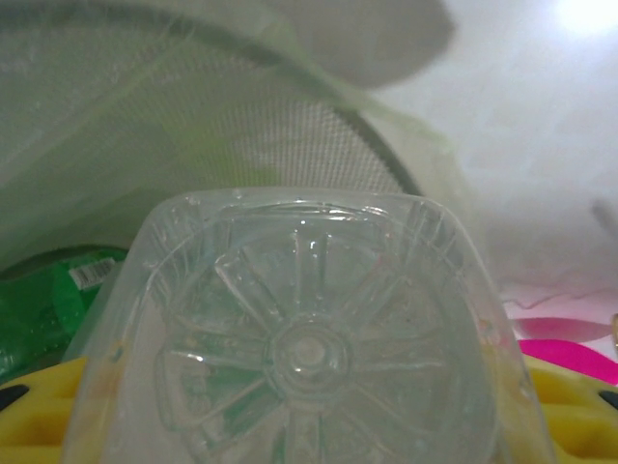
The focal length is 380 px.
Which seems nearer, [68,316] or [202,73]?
[202,73]

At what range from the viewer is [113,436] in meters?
0.061

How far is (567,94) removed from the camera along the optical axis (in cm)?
25.6

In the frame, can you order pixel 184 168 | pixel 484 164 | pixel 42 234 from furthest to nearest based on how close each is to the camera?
pixel 484 164 → pixel 42 234 → pixel 184 168

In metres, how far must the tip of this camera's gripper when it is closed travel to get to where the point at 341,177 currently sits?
0.127

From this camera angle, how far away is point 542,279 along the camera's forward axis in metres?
0.431

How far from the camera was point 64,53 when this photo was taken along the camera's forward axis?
113 millimetres

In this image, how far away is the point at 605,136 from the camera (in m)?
0.271

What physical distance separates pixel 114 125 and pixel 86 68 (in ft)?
0.131

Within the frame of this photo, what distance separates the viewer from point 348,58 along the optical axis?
0.285 metres

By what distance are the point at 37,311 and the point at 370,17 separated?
0.996 ft

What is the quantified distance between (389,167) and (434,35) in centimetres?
12.3

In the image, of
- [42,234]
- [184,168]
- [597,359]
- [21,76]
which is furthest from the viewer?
[597,359]

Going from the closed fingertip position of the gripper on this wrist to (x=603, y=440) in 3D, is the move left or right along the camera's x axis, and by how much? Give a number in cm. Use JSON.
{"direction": "right", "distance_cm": 4.0}

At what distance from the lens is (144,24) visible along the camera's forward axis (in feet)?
0.416

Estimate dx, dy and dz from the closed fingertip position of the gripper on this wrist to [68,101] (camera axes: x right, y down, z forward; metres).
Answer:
(-0.085, -0.075, 0.036)

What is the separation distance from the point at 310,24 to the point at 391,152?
14.3 centimetres

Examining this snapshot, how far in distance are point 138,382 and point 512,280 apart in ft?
1.545

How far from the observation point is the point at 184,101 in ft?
0.536

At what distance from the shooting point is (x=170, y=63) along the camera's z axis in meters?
0.141

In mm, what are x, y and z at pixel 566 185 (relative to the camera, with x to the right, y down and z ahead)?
(218, -38, 316)

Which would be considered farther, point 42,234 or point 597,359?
point 597,359

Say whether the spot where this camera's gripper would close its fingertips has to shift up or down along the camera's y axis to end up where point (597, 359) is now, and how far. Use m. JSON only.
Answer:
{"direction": "down", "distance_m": 0.127}

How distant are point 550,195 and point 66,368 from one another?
371 mm

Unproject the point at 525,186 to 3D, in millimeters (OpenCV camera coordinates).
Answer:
(192, -39, 330)

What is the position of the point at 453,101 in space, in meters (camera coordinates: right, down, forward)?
(0.111, -0.099, 0.287)
